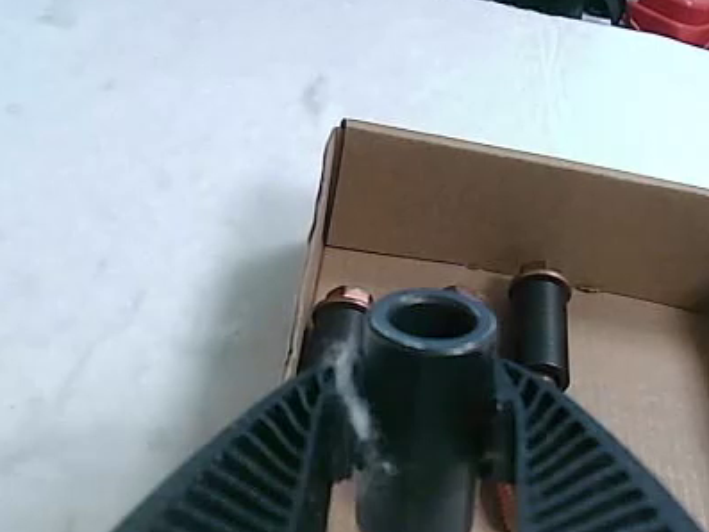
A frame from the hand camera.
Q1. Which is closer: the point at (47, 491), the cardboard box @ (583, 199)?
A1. the point at (47, 491)

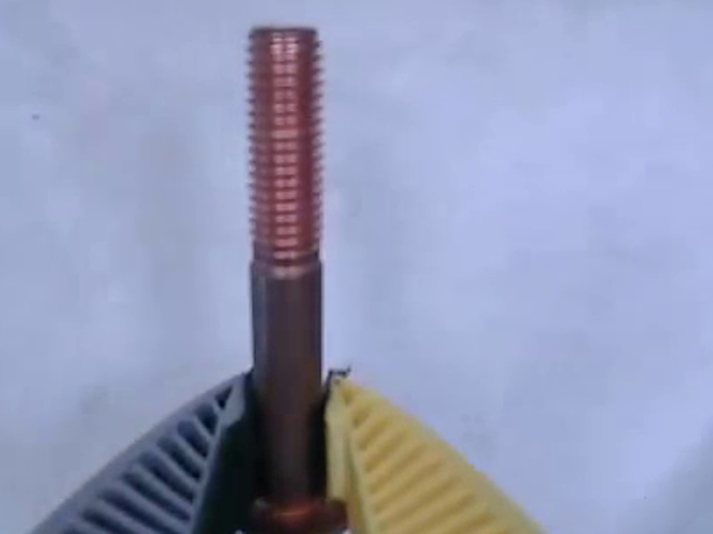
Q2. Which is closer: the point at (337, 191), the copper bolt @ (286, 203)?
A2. the copper bolt @ (286, 203)

